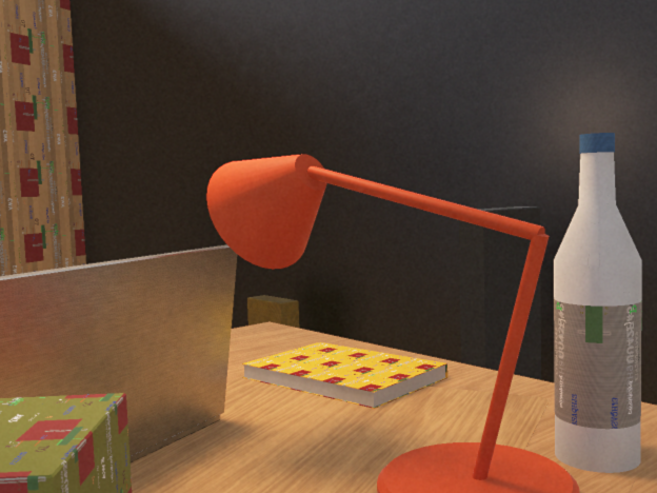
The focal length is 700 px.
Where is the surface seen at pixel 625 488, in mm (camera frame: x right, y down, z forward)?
(251, 204, 588)

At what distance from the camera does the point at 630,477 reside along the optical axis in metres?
0.608

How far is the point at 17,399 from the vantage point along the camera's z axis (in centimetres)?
32.8

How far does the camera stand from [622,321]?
1.998 feet

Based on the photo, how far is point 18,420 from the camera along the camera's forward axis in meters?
0.297

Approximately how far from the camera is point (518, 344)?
0.539m

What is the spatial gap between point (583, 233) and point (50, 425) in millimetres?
483

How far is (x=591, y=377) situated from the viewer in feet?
2.024

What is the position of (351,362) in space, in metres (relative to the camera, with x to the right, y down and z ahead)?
(0.031, 0.159, 0.957)

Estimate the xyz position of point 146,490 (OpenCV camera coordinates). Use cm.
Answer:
(-15.9, 21.4, 61.9)

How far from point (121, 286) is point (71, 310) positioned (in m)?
0.056

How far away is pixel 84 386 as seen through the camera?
614 millimetres

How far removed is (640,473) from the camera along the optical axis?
616 millimetres

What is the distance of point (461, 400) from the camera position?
0.839 metres
